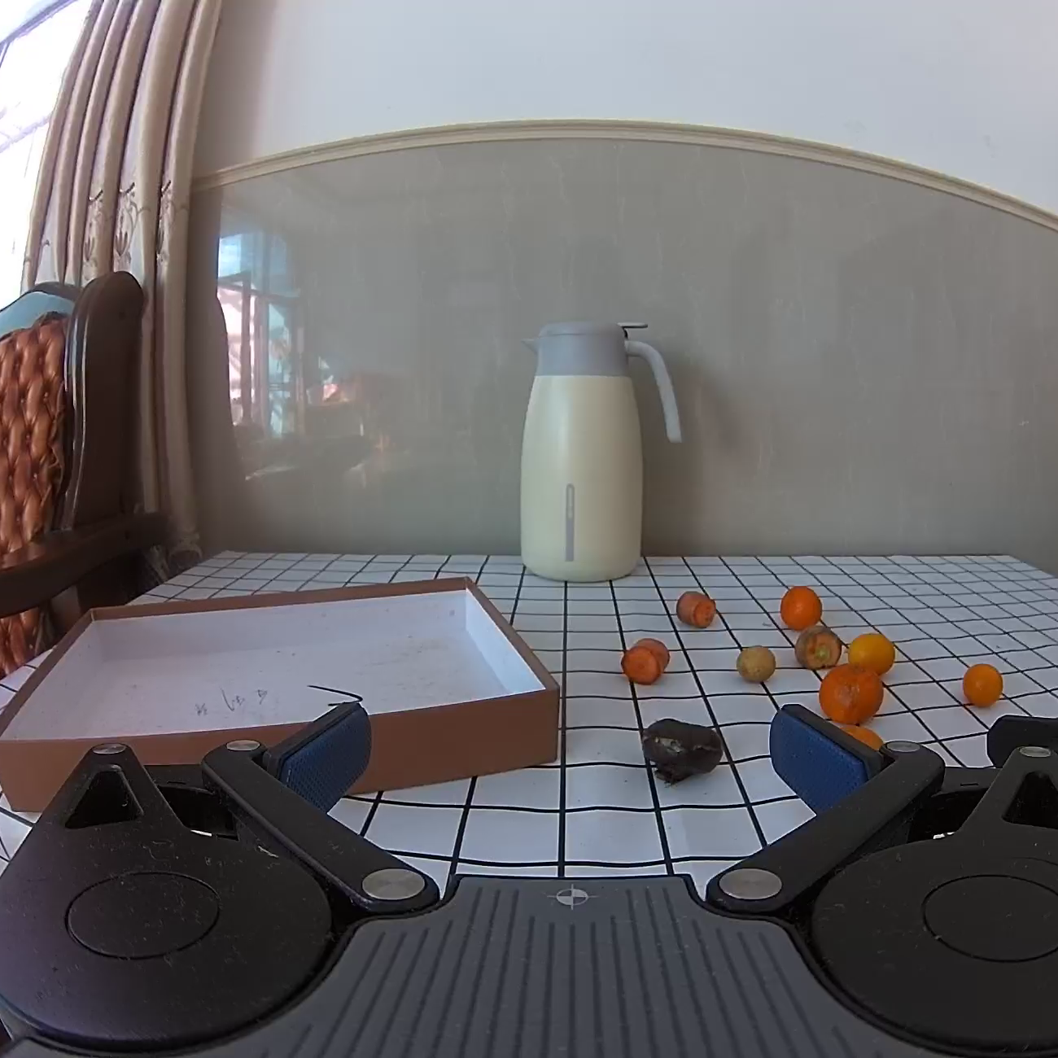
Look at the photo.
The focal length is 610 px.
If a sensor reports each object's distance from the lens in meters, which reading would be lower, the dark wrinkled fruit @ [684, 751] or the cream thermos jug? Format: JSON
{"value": "the dark wrinkled fruit"}
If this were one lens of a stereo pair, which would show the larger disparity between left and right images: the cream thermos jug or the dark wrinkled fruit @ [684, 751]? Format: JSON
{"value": "the dark wrinkled fruit"}
